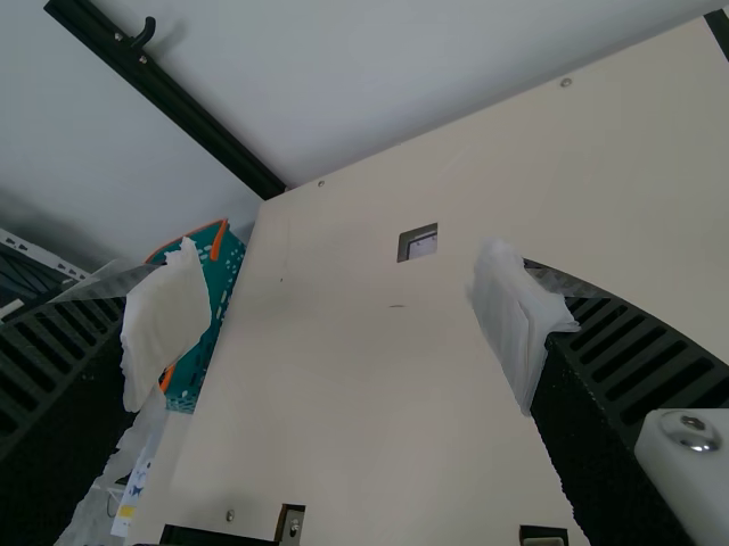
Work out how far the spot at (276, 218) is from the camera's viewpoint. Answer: Around 34.0 inches.
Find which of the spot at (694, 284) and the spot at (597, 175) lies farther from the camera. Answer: Probably the spot at (597, 175).
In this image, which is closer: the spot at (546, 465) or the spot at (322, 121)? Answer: The spot at (546, 465) is nearer.
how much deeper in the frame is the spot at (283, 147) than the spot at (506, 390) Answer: Estimated 16.6 inches.
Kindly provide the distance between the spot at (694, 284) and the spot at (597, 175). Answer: The distance is about 6.6 inches.
